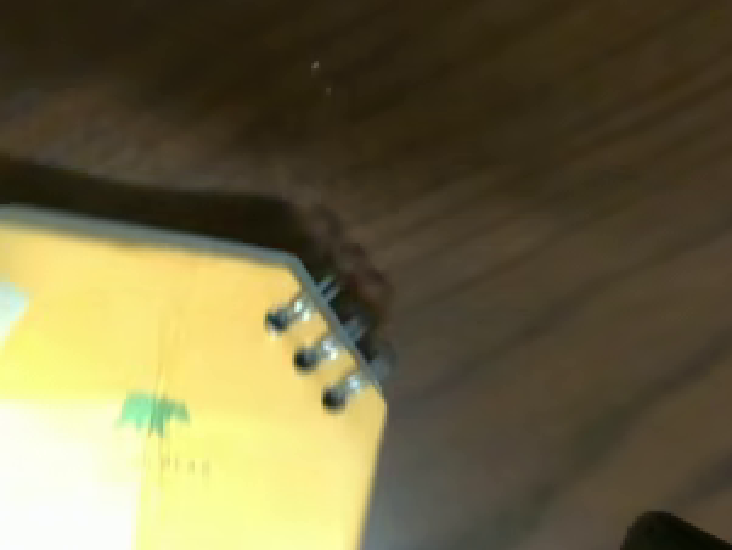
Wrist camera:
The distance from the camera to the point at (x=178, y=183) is 14.4 cm.
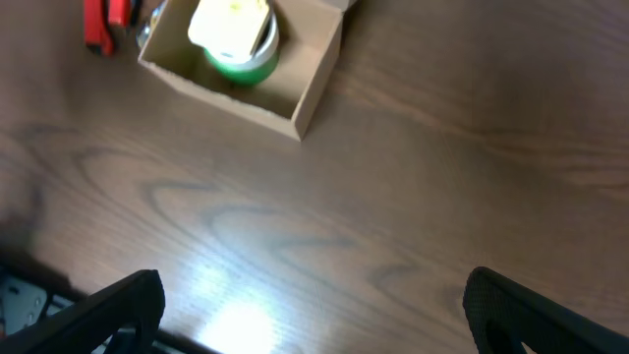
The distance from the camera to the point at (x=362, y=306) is 41.2 cm.
